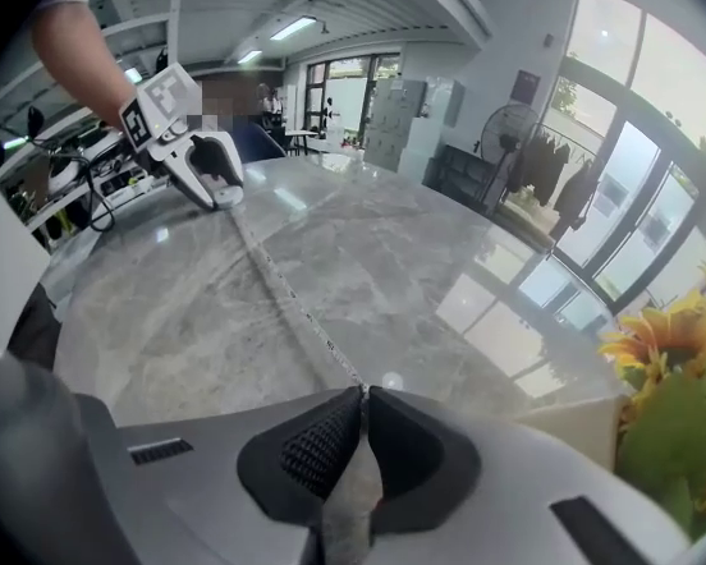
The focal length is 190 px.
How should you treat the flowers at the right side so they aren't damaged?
Avoid bumping or crushing the petals.
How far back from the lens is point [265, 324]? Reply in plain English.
Roughly 144 mm.
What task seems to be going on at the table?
Stretching a measuring tape across the table.
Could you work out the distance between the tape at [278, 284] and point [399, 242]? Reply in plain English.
Straight line: 155 mm.
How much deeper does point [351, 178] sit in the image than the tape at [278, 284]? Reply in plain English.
I'd say 212 mm.
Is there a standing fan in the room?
Yes, there is a fan standing near the glass doors.
